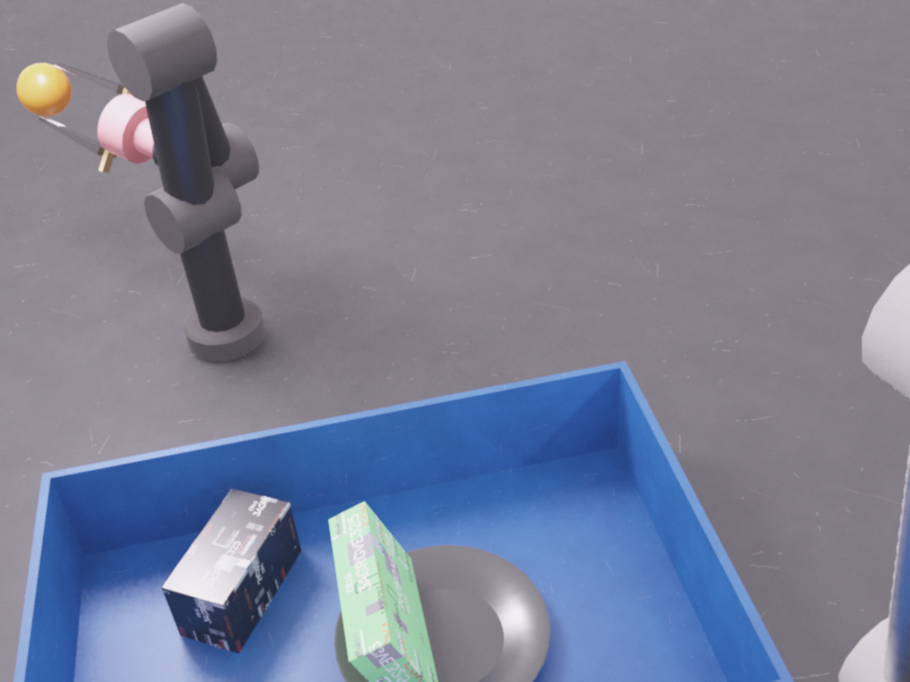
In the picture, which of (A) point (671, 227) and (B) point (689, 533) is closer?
(B) point (689, 533)

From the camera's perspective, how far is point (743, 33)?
2.012 metres

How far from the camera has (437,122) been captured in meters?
1.821

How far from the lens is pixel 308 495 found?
1132 mm

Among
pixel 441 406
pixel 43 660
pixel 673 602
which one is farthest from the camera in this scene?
pixel 441 406

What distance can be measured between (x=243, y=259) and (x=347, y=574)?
71.7cm

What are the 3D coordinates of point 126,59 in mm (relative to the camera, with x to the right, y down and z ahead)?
(-340, -291, 1103)

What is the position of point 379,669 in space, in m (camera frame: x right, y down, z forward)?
(-0.062, 0.270, 0.875)

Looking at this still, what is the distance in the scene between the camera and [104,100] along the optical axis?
1987 millimetres

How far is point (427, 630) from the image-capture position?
3.314 feet

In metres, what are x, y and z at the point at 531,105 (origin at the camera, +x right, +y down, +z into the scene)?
(0.133, -0.409, 1.847)

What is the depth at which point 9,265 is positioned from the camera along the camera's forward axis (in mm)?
1570

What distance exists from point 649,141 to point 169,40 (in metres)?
0.870

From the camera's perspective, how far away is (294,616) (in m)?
1.038

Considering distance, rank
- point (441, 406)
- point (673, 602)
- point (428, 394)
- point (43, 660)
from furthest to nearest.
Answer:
point (428, 394) > point (441, 406) > point (673, 602) > point (43, 660)

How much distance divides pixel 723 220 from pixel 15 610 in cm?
104.2

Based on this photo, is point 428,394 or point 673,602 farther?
point 428,394

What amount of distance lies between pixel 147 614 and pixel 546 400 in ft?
1.498

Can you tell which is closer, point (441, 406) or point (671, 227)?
point (441, 406)

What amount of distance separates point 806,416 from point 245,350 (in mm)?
685

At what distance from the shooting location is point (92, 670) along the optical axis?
100.7 centimetres

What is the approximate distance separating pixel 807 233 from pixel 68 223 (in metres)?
1.103

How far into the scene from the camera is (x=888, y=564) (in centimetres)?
103.9
